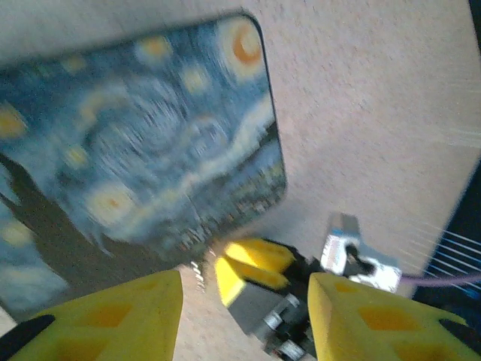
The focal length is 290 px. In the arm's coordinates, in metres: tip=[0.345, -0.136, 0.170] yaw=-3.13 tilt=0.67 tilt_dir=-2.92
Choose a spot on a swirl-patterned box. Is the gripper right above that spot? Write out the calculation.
Swirl-patterned box: at (136, 151)
Spot straight below the gripper: (149, 202)
Gap right in the image ≈ -0.004 m
Gap up in the image ≈ 0.029 m
Image right, in the arm's axes = (cos(yaw), sin(yaw)) = (cos(-3.13), sin(-3.13)) = (-1.000, -0.012)
Image up, in the arm's axes = (-sin(yaw), cos(yaw)) = (0.012, -1.000)
Move = gap right × image right + gap up × image up = -0.004 × (-1.000, -0.012) + 0.029 × (0.012, -1.000) = (0.004, -0.029) m
Goal = tip + move = (0.345, -0.136) + (0.004, -0.029) = (0.349, -0.165) m
Distance to move = √(0.004² + (-0.029)²) = 0.029 m
Lined up (within 0.02 m)? 0.029 ≥ 0.02, so no
